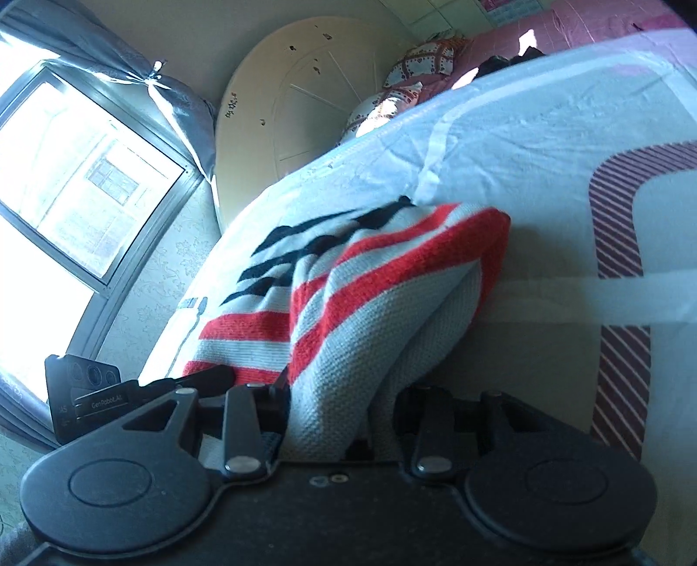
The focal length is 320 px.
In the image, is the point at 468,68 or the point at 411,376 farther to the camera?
the point at 468,68

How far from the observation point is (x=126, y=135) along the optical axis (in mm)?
962

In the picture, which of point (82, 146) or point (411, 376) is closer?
point (411, 376)

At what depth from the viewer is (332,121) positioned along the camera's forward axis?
4.414 feet

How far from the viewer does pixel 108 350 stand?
905mm

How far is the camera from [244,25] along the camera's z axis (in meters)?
1.126

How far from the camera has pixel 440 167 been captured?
258mm

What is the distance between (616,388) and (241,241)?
0.621 meters

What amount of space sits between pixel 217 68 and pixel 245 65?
13.0 cm

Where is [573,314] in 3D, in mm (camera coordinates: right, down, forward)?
(100, 7, 116)

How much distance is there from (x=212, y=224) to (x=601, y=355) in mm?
1237

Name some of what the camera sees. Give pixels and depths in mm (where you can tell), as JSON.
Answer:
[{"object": "window", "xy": [79, 183]}, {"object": "sheet", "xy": [523, 153], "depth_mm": 189}, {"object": "round white board", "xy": [301, 87], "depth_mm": 1246}]

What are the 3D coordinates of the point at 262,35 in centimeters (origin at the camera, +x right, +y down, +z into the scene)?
(-39.4, -129.7, 118.9)

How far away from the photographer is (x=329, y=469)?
0.060 metres

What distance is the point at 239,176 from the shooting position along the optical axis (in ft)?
3.619

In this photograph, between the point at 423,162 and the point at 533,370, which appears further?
the point at 423,162

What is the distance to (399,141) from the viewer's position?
34.4cm

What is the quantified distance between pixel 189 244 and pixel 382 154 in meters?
0.949
